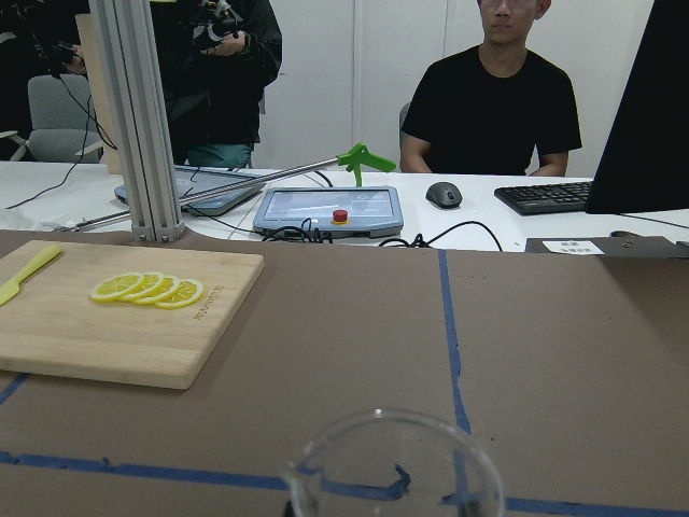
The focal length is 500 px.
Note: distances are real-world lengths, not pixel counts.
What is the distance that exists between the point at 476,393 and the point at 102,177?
1.22m

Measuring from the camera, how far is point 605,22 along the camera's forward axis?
2229 mm

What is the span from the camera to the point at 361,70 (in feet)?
7.93

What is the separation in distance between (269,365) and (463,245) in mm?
570

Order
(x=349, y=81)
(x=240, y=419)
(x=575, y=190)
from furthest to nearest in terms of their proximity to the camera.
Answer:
(x=349, y=81) → (x=575, y=190) → (x=240, y=419)

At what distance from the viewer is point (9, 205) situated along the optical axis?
1.15m

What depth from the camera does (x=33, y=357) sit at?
0.46m

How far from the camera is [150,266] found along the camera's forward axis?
24.12 inches

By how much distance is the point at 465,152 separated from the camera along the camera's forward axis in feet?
5.12

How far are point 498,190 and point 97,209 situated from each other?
93.0 cm

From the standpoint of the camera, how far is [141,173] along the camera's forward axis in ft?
2.16

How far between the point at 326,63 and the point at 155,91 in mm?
1950

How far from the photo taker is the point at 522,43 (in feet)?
4.77

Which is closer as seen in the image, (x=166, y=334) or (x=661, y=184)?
(x=166, y=334)

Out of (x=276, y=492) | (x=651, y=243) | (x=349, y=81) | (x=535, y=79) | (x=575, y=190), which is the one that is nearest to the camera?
(x=276, y=492)

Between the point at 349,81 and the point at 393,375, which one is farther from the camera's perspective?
the point at 349,81

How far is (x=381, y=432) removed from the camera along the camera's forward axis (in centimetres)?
39.1

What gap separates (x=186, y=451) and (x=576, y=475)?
0.29 m

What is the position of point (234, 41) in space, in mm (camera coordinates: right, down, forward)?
(-320, -618, 1429)

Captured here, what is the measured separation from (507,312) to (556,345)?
6.6cm

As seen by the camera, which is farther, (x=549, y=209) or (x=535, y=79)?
(x=535, y=79)

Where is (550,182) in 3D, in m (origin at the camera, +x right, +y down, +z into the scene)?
(0.521, -0.189, 1.267)

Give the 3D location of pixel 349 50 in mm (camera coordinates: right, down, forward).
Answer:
(17, -988, 2380)
